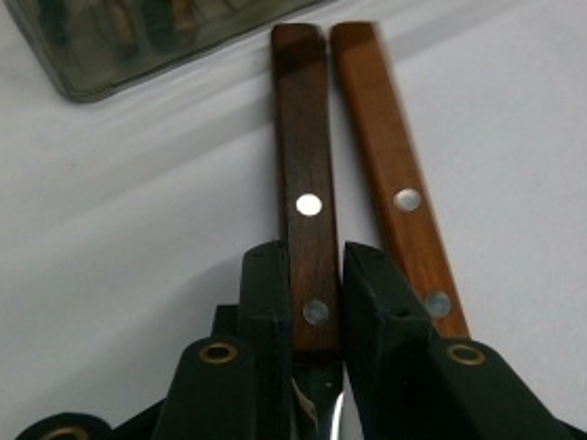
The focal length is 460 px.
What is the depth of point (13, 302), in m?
0.11
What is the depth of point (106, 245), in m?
0.12
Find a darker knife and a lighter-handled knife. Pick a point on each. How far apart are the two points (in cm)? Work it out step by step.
Darker knife: at (306, 190), depth: about 9.9 cm
Lighter-handled knife: at (390, 177), depth: about 11.7 cm
Offset in the image plane: about 2.4 cm
Depth offset = 11.7 - 9.9 = 1.8 cm
Distance = sqrt(offset in the image plane^2 + depth offset^2) = sqrt(2.4^2 + 1.8^2) = 3.0 cm
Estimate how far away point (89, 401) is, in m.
0.10
